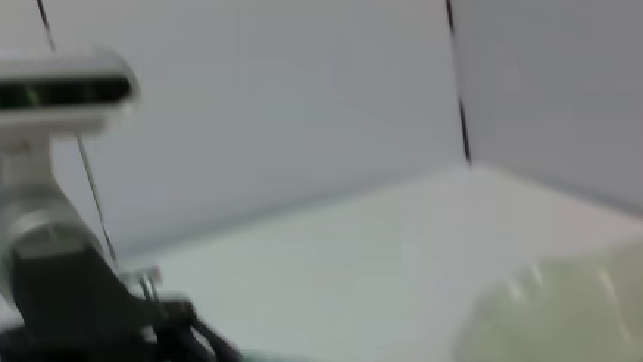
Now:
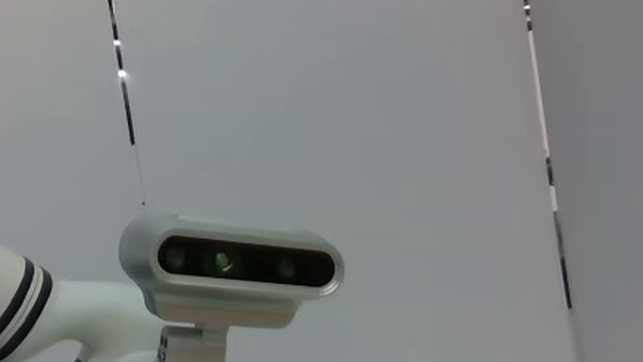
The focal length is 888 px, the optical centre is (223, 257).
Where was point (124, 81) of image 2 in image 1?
out of view
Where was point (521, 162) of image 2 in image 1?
out of view
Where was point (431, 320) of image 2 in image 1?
[322, 63]
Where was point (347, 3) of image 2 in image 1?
out of view
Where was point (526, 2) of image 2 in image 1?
out of view
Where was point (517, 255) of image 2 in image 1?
out of view
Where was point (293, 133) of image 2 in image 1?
out of view
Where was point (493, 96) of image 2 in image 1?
out of view
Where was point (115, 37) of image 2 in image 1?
out of view
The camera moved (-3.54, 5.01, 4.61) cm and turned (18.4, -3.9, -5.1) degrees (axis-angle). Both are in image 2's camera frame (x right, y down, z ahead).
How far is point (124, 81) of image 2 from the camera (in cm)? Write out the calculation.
Match in image 1: out of view, so can't triangulate
Depth by eye ≈ 83.3 cm
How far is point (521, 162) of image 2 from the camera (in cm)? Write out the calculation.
Match in image 1: out of view, so can't triangulate
Depth by eye ≈ 88.0 cm
